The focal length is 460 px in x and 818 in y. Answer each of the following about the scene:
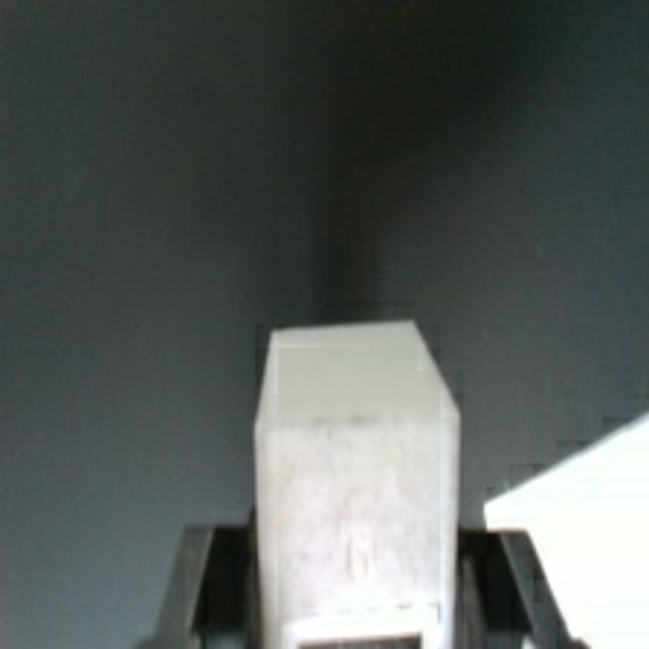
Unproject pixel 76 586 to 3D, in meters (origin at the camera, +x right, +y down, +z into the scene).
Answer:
(-0.073, 0.044, 0.133)

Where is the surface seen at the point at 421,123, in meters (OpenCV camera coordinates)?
(0.024, -0.028, 0.118)

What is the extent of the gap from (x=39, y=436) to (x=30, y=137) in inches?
1.78

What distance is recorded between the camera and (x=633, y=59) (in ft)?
0.386

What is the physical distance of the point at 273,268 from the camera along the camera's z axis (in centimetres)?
12.2

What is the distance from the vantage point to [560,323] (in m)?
0.127

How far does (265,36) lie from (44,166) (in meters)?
0.058

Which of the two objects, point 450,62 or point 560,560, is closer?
point 450,62

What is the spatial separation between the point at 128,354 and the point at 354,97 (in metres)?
0.071

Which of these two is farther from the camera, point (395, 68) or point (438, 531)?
point (395, 68)

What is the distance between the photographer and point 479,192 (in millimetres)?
121

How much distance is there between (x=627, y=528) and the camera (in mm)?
137

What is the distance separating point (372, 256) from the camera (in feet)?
0.401

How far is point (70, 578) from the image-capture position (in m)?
0.133

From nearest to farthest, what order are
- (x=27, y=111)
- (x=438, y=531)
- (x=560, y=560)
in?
(x=438, y=531) < (x=27, y=111) < (x=560, y=560)

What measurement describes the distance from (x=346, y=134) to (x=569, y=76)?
58 mm

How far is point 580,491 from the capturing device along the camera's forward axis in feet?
0.442

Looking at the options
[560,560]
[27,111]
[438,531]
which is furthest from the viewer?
[560,560]

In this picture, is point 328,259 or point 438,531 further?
point 328,259

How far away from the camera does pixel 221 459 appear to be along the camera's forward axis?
0.423 feet

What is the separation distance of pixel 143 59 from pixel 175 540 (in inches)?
2.92

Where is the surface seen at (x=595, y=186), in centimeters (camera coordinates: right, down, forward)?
(7.1, -2.0, 12.2)
